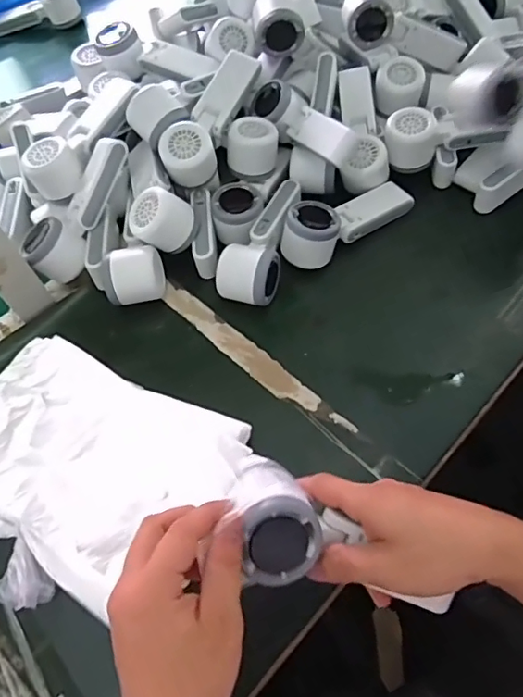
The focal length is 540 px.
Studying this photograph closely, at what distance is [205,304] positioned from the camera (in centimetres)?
58.3

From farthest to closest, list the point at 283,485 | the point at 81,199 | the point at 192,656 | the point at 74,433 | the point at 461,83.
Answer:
the point at 81,199 → the point at 461,83 → the point at 74,433 → the point at 283,485 → the point at 192,656

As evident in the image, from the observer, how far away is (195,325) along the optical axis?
57.0 centimetres

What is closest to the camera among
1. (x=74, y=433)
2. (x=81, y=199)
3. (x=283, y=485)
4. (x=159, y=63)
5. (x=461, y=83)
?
(x=283, y=485)

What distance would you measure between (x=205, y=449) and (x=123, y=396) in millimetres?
92

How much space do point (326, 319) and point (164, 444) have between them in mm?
219

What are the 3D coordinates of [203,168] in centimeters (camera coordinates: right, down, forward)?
(-6.5, -20.2, 59.3)

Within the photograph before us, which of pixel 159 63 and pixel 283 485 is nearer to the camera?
pixel 283 485

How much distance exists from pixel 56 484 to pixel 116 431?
0.06m

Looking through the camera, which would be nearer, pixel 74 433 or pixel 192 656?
pixel 192 656

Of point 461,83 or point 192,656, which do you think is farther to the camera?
point 461,83

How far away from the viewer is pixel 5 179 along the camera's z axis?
67.8cm

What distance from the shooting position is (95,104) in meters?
0.62

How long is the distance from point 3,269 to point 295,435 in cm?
32.4

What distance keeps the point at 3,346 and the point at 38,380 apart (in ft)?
0.39

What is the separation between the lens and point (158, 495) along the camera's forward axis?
41.6cm

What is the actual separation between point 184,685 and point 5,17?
1108 millimetres

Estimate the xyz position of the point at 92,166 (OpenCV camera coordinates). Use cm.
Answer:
(-18.6, -20.1, 58.4)

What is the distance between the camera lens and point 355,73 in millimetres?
646

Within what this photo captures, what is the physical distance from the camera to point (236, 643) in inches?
12.07

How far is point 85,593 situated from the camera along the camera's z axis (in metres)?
0.41

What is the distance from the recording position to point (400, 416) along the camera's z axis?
497 millimetres

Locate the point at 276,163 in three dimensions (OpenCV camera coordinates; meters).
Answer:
(0.018, -0.224, 0.637)
